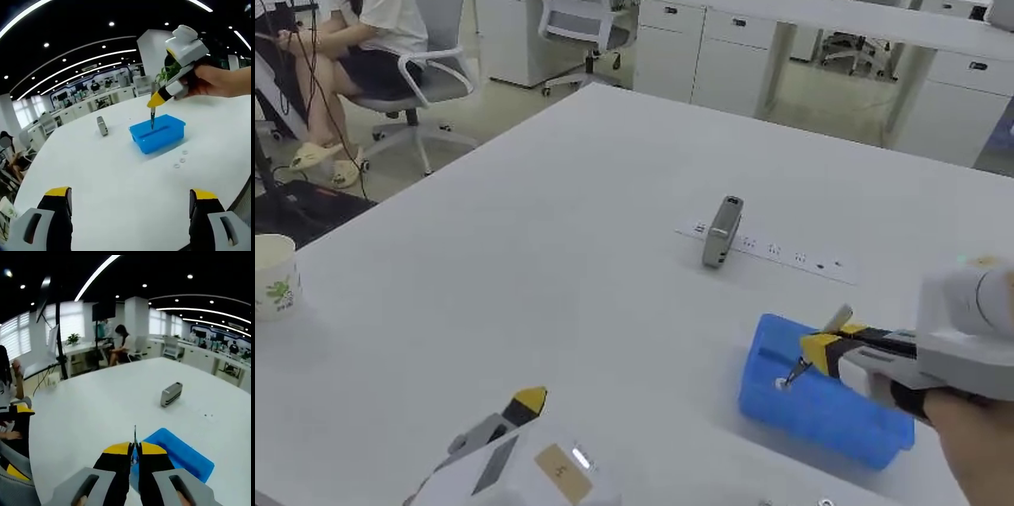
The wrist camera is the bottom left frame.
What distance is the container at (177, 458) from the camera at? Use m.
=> around 0.200 m
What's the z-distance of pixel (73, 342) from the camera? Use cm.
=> around 268.1 cm
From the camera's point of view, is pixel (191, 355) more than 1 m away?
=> yes
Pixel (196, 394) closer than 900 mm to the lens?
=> yes
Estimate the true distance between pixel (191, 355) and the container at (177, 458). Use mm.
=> around 2576 mm
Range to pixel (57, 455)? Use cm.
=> around 20.7 cm
